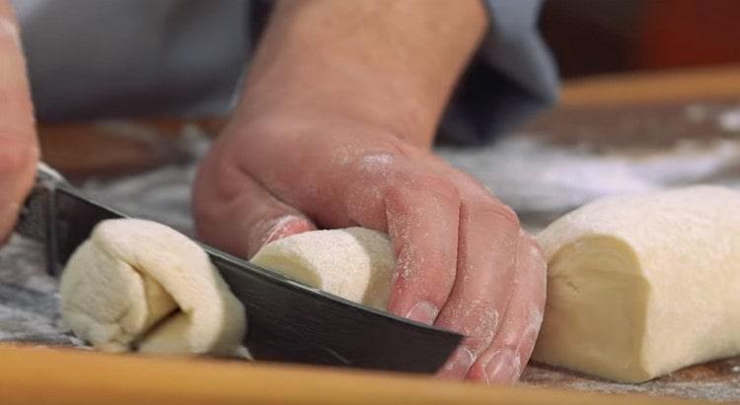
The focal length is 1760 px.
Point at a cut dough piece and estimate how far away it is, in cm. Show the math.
Pixel: (149, 294)
Edge pixels: (66, 264), (244, 325)
Size in pixels = sqrt((244 - 66)^2 + (325 - 264)^2) = 188 px
Real size: about 5.9 cm
Distance from the camera = focal length * real size / size in pixels = 1760 * 5.9 / 188 = 55.2 cm
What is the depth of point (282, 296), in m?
0.541
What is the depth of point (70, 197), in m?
0.619
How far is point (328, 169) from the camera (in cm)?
61.6
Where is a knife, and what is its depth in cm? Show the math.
Pixel: (260, 298)
Edge pixels: (24, 207), (438, 365)
Size in pixels = sqrt((438 - 24)^2 + (365 - 207)^2) = 443 px
Real size: about 13.7 cm
Distance from the camera = focal length * real size / size in pixels = 1760 * 13.7 / 443 = 54.4 cm
